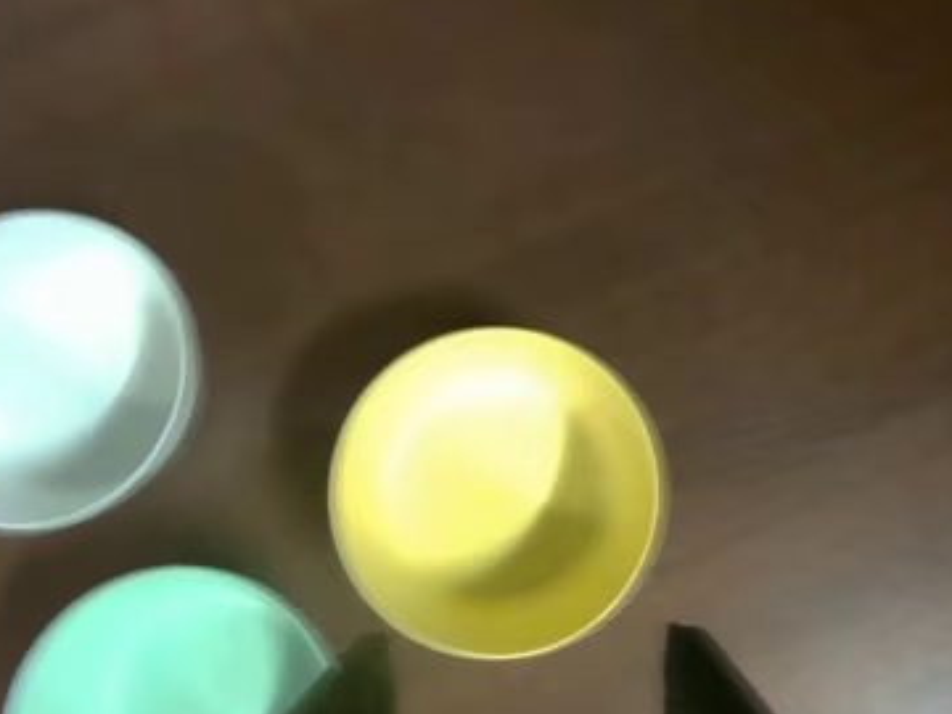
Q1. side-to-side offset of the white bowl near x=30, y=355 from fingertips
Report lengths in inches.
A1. 8.0 inches to the left or so.

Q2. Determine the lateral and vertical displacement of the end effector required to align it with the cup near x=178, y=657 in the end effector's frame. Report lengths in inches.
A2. The in-plane displacement from the gripper axis to the cup near x=178, y=657 amounts to 5.3 inches to the left and 7.1 inches down.

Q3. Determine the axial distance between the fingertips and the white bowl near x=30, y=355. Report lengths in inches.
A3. Approximately 10.0 inches.

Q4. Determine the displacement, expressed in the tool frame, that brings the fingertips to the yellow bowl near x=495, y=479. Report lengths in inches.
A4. Move the gripper 0.3 inches to the left, 4.8 inches down and 9.2 inches forward.

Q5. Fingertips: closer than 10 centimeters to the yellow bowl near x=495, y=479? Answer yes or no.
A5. No.

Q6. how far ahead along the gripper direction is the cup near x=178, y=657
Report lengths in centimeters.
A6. Looks like 19.1 centimeters.

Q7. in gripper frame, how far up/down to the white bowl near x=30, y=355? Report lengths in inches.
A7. The TCP, moving up or down in the gripper frame to center on the white bowl near x=30, y=355, needs to go 3.0 inches down.

